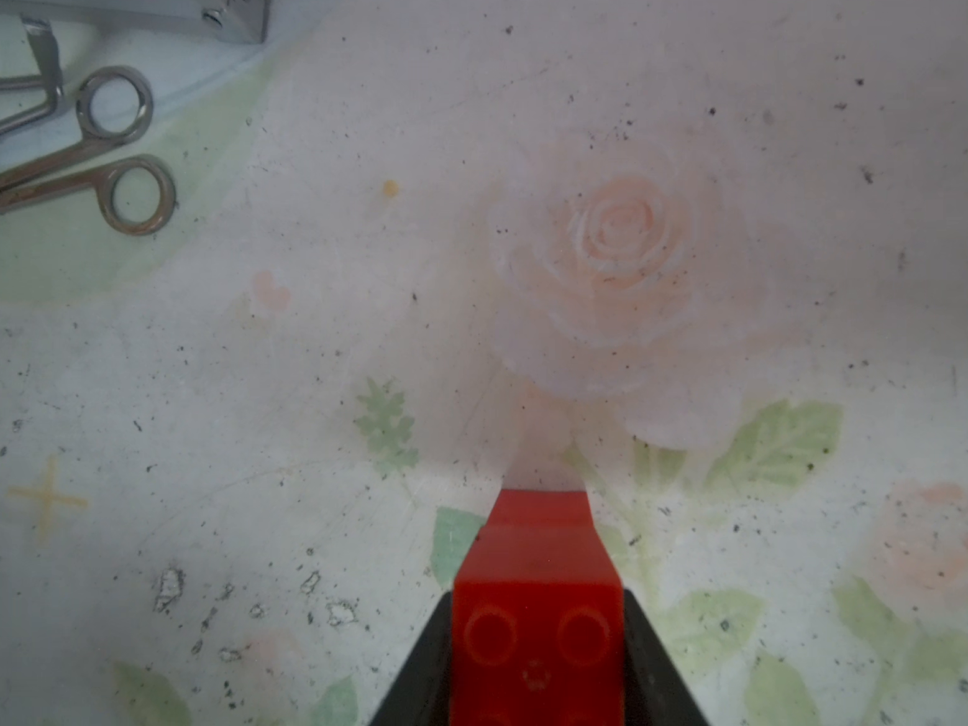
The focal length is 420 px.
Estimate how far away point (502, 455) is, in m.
0.157
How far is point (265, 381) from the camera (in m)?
0.162
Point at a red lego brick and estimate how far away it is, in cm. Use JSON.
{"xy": [538, 590], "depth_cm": 7.7}
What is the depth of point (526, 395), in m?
0.156
